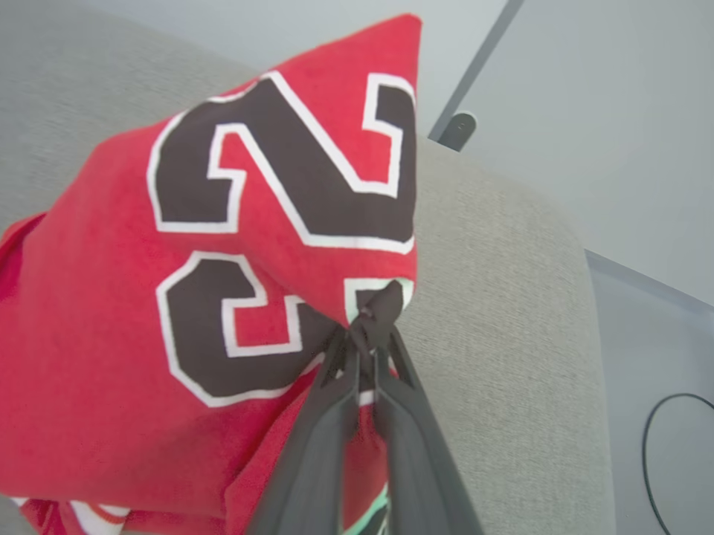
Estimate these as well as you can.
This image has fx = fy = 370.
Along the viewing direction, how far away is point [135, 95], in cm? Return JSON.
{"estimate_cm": 26.8}
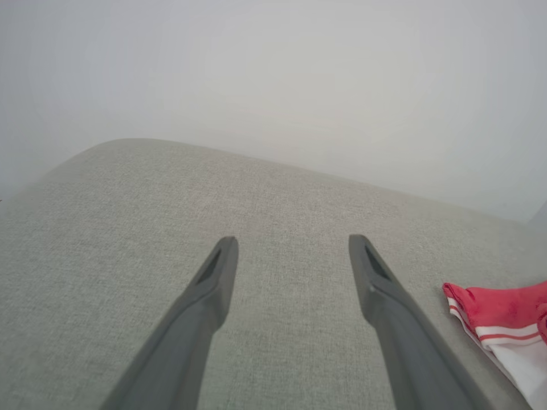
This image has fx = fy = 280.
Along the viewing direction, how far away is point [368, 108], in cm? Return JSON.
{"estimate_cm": 57.4}
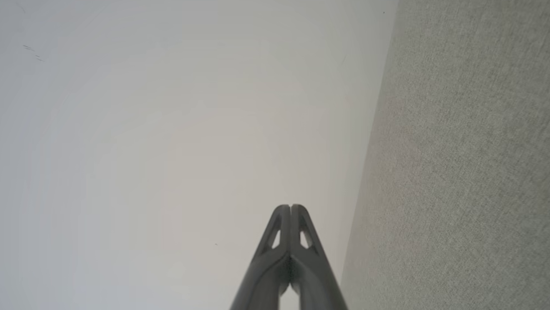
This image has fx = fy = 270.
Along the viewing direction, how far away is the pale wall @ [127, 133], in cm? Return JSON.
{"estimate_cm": 56.5}
